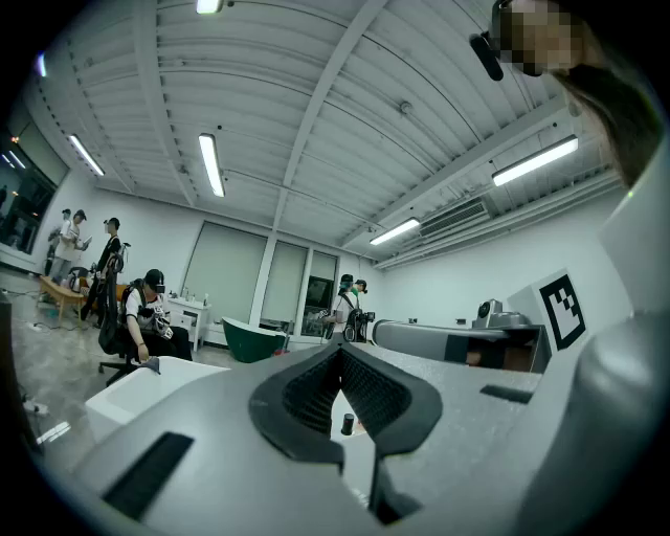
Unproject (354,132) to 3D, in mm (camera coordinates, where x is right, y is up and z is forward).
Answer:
(197, 1489, 1430)

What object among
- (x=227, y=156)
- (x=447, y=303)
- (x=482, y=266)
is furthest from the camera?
(x=447, y=303)

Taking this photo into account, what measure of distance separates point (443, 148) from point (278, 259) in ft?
11.870

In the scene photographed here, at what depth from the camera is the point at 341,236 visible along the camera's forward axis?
151.33 inches

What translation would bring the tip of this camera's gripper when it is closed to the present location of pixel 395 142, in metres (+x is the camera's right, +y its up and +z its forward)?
(0.660, 1.470, 1.358)

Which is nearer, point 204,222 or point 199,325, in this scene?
point 199,325

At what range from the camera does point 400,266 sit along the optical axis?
4.174 metres

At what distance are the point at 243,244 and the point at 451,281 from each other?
14.987 feet

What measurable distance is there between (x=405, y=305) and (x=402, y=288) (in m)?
0.459

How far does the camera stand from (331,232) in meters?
3.754

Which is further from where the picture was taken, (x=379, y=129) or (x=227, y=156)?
(x=227, y=156)

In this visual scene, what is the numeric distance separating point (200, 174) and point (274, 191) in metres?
1.408

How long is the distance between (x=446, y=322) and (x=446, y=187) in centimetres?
248.9

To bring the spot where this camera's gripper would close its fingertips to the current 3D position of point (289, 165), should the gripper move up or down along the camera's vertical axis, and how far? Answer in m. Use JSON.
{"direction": "up", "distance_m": 1.359}

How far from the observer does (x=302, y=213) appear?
3.084 meters

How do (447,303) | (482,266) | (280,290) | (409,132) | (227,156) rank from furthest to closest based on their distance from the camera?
(280,290) → (447,303) → (482,266) → (227,156) → (409,132)

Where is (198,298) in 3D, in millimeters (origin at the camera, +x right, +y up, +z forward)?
(-2845, -658, 2620)

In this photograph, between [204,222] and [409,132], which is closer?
[409,132]

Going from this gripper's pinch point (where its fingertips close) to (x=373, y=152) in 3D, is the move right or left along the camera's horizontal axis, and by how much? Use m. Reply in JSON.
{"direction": "right", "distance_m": 0.438}

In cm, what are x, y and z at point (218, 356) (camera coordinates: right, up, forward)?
(-203.8, -154.6, 213.8)

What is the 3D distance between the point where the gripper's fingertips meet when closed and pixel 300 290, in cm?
365.9

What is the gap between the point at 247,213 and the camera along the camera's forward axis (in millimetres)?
3129

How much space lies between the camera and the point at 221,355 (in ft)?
7.302

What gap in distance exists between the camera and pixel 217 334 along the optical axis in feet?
8.407

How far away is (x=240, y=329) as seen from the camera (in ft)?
7.271

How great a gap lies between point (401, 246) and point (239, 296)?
3994 millimetres

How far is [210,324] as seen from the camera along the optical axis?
8.392ft
